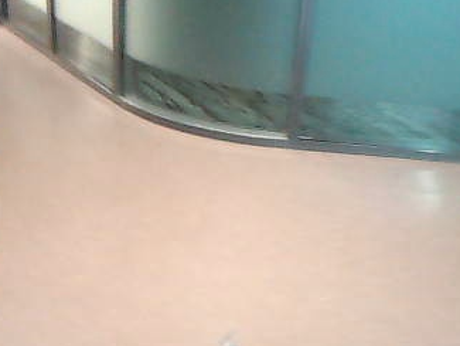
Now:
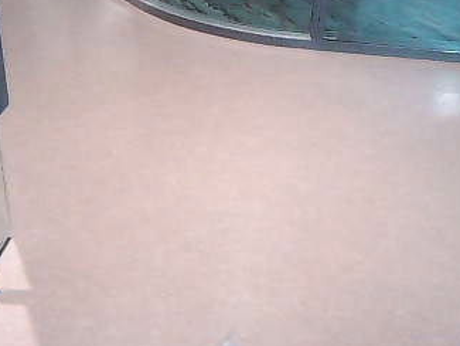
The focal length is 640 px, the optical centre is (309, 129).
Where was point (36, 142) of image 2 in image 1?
[15, 256]
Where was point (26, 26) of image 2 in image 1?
[9, 127]
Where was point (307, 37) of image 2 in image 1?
[284, 137]
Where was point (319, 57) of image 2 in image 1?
[295, 157]
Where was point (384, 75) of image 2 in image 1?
[357, 174]
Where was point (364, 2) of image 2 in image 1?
[338, 100]
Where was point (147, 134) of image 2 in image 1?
[126, 243]
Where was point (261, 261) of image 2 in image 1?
out of view
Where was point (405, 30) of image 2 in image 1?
[377, 128]
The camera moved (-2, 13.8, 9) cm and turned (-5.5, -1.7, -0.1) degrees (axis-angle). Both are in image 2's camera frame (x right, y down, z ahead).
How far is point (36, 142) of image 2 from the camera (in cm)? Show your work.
Match in image 1: (15, 256)
Lens distortion: small
With the camera's turn undone = (15, 256) rotated by (5.5, 1.7, 0.1) degrees = (41, 191)
Disparity in y = 191 - 142 = 49 px
Pixels from centre = 191 - 129 = 62 px
Depth = (focal length · move down - pixels from centre · move ahead) / disparity = (640 · 13.8 - 62 · 9) / 49 = (8832 - 558) / 49 = 8274 / 49 = 168.9 cm
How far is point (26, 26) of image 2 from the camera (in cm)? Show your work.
Match in image 1: (9, 127)
Lens distortion: small
With the camera's turn undone = (9, 127) rotated by (5.5, 1.7, 0.1) degrees = (31, 65)
Disparity in y = 65 - 26 = 39 px
Pixels from centre = 65 - 129 = -64 px
Depth = (focal length · move down - pixels from centre · move ahead) / disparity = (640 · 13.8 - (-64) · 9) / 39 = (8832 - (-576)) / 39 = 9408 / 39 = 241.2 cm
